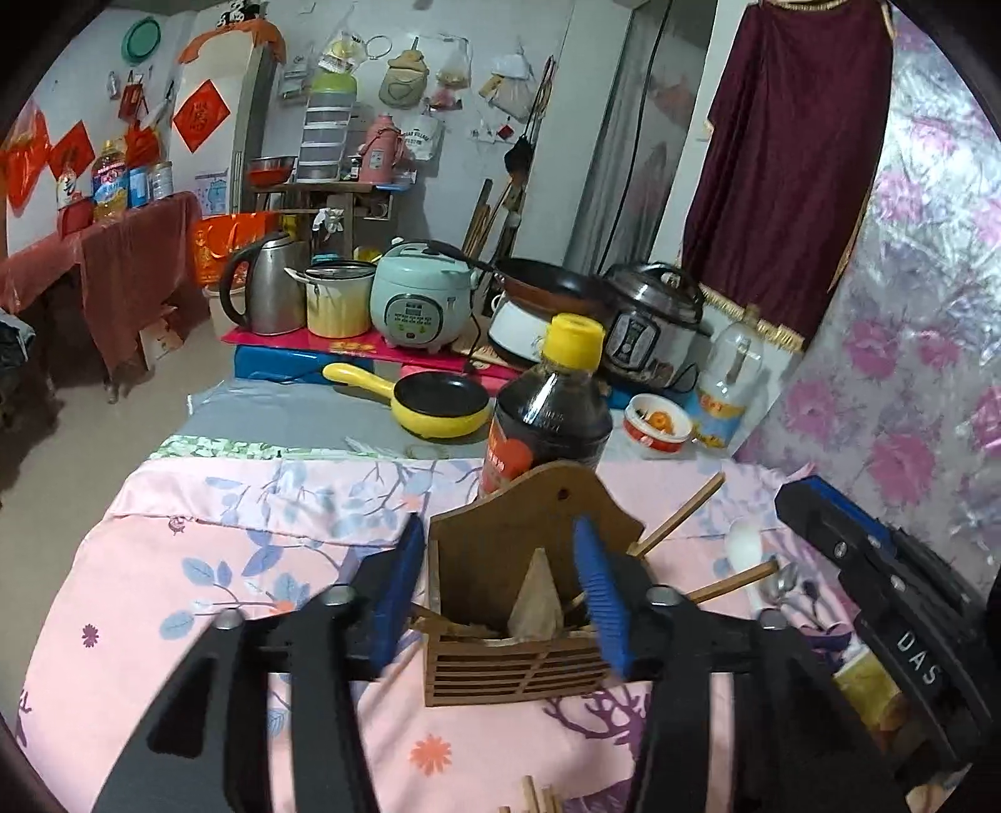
The direct distance between the yellow pan at (x=432, y=404) and the kettle at (x=276, y=300) works out to 487 millimetres.
